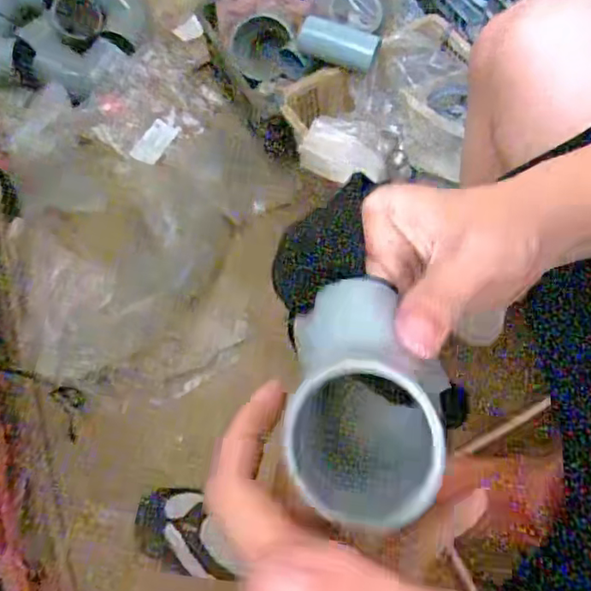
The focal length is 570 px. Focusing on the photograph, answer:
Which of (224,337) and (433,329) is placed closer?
(433,329)

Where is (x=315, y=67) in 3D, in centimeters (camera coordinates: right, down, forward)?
(3.4, -39.3, 90.8)

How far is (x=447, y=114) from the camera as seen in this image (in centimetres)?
81.4

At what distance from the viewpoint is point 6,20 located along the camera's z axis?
116.2 centimetres

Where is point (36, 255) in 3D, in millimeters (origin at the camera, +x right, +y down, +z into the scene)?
(-431, -80, 983)

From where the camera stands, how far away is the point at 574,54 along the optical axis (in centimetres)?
37.1

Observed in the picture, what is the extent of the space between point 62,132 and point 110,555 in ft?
2.279

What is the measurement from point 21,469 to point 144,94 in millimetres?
697

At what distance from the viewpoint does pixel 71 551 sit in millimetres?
904

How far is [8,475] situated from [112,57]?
2.490 ft

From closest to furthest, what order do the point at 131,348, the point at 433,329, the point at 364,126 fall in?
the point at 433,329, the point at 364,126, the point at 131,348

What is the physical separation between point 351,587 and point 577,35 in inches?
14.96

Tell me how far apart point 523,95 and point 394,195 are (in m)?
0.215

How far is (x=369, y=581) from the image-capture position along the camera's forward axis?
14.4 centimetres

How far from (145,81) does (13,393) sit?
24.84 inches

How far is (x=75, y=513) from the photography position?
3.032 feet

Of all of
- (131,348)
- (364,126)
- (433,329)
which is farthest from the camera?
(131,348)

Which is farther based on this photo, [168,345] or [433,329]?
[168,345]

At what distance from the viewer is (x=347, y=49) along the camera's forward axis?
2.865 ft

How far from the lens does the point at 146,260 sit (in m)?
1.003

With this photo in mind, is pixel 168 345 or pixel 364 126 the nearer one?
pixel 364 126

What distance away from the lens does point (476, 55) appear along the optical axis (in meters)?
0.417

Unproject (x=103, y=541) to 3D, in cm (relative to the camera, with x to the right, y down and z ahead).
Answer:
(-27.2, 33.5, 93.3)
